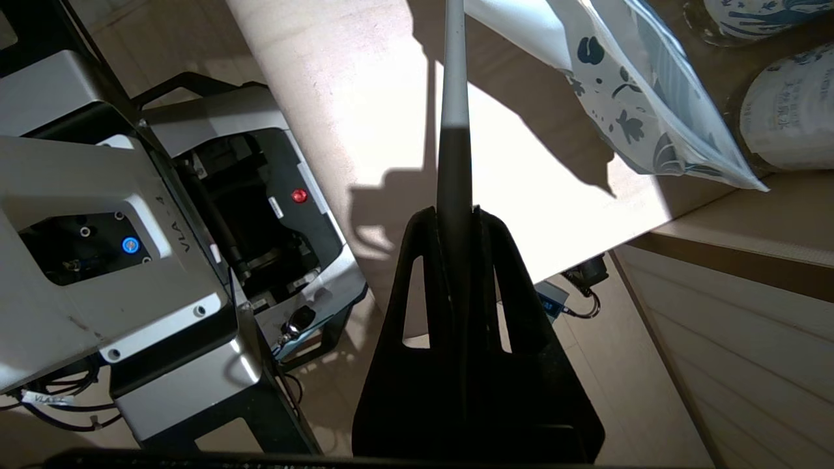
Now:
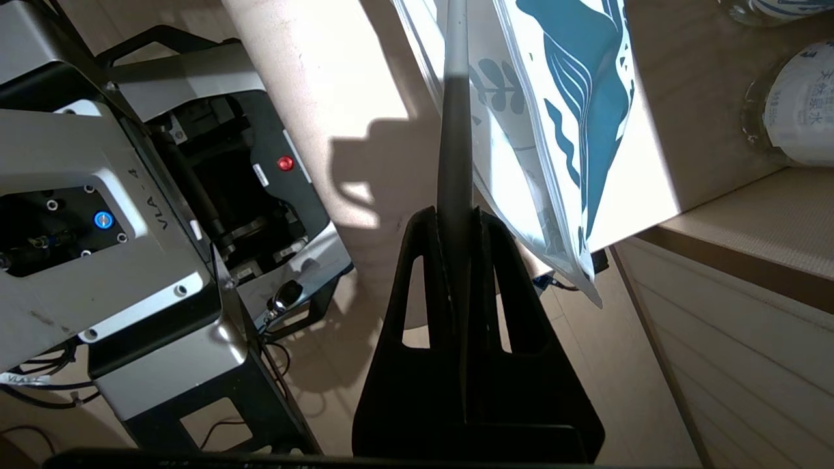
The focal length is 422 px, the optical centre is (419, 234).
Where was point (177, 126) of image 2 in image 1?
[198, 163]
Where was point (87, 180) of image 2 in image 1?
[119, 206]
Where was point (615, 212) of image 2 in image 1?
[608, 219]
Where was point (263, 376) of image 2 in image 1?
[276, 395]
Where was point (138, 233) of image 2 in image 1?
[163, 254]
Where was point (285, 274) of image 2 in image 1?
[298, 302]
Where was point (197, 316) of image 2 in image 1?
[214, 337]
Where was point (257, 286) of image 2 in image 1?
[271, 316]
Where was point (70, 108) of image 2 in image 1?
[107, 142]
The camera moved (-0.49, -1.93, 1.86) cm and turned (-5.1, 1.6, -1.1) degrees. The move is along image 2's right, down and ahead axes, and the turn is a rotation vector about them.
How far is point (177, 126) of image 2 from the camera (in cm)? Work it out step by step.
Same point in image 1: (198, 163)
Lens distortion: small
Without the rotation = (198, 163) rotated by (5.1, -1.6, 1.1) degrees = (180, 118)
Disparity in y = 118 − 126 = -8 px, too small to triangulate
Depth by eye ≈ 80.7 cm
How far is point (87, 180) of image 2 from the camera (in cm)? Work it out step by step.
Same point in image 1: (119, 206)
Lens distortion: small
Without the rotation = (119, 206) rotated by (5.1, -1.6, 1.1) degrees = (99, 161)
Disparity in y = 161 − 180 = -19 px
Pixels from centre = 161 − 234 = -73 px
Depth = (focal length × move down − pixels from centre × move ahead) ÷ disparity = (422 × (-1.93) − (-73) × 1.86) ÷ (-19) = (-814.46 − (-135.78)) ÷ (-19) = -678.68 ÷ (-19) = 35.7 cm
